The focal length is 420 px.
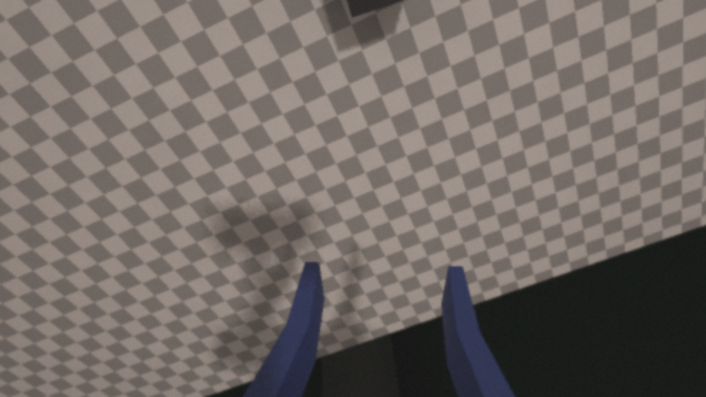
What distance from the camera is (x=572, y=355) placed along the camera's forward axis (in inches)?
20.36

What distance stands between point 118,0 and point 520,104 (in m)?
0.238

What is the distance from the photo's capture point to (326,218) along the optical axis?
30.7 cm

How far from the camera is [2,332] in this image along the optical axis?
0.353 metres

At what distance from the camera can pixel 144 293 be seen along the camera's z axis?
33.8 cm

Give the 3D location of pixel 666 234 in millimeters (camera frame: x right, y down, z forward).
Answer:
(255, 29, 331)

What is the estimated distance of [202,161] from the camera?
0.279m

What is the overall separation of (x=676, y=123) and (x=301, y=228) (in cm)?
27.1

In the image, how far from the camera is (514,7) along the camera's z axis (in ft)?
0.775

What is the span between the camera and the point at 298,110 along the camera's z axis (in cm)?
26.3

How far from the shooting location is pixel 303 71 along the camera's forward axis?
0.822 ft

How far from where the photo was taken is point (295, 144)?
275 millimetres

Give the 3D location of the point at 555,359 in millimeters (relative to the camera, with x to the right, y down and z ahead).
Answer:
(259, 205, 522)

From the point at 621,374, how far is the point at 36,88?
608 millimetres

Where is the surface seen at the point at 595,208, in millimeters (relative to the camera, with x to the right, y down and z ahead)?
(186, 8, 314)
